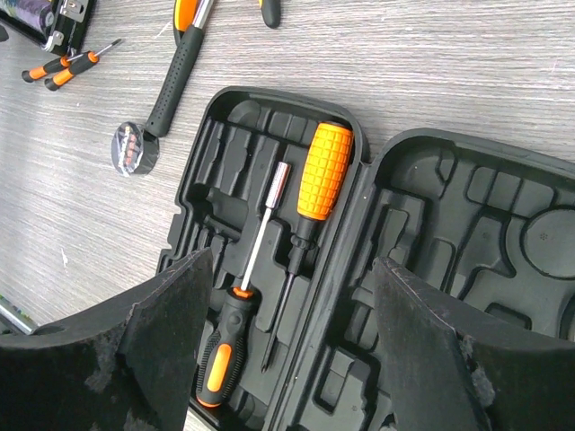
In this image, the depth of the black-and-orange screwdriver at pixel <221, 359> is roughly 290 millimeters.
The orange-handled screwdriver at pixel <324, 171> has a depth from the camera of 250 millimeters.
The segment joining the black-and-orange screwdriver at pixel <221, 359> and the orange-handled screwdriver at pixel <324, 171> has a length of 160 millimeters.
The actual distance between the surface at <216, 101> and the surface at <258, 359> is close to 202 millimeters.
The direct distance between the surface at <249, 319> and the surface at <79, 153> works out to 321 millimeters.
Looking through the camera, the surface at <258, 359> is about 295 millimeters away.
The surface at <249, 319> is at a depth of 294 millimeters.
